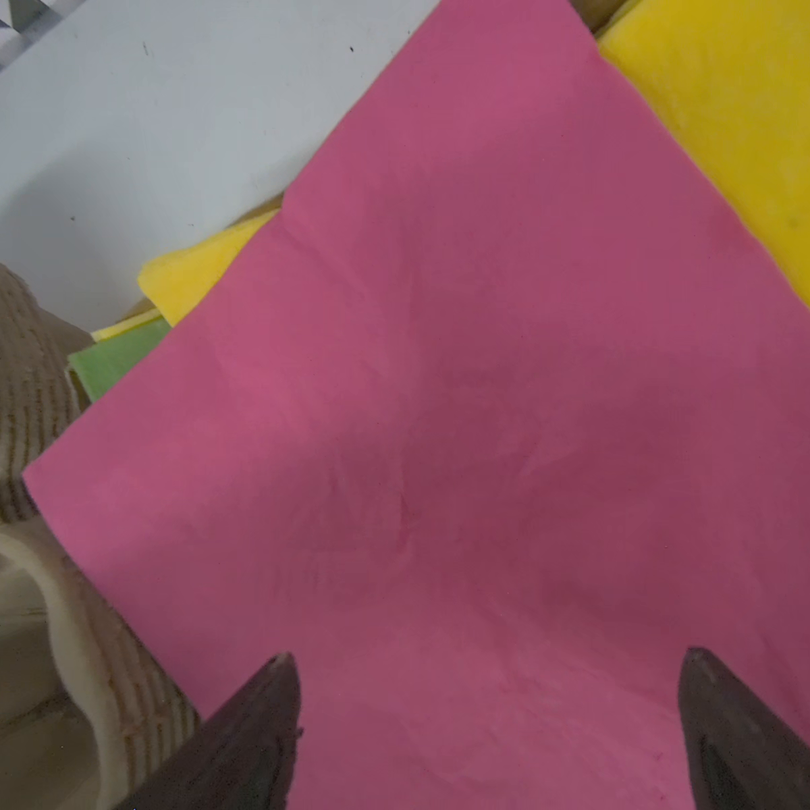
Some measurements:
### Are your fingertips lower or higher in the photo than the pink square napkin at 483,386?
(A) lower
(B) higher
A

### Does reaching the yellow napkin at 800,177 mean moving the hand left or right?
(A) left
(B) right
B

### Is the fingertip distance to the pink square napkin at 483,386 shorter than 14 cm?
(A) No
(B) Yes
B

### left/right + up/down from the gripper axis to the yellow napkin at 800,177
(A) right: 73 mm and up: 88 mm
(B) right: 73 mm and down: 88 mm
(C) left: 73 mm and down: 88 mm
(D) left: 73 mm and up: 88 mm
A

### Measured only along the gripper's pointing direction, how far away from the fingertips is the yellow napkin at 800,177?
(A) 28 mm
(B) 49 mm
B

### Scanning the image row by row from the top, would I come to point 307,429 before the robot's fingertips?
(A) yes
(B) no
A

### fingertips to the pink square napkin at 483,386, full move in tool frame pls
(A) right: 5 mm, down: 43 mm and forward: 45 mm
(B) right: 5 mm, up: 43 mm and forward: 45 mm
B

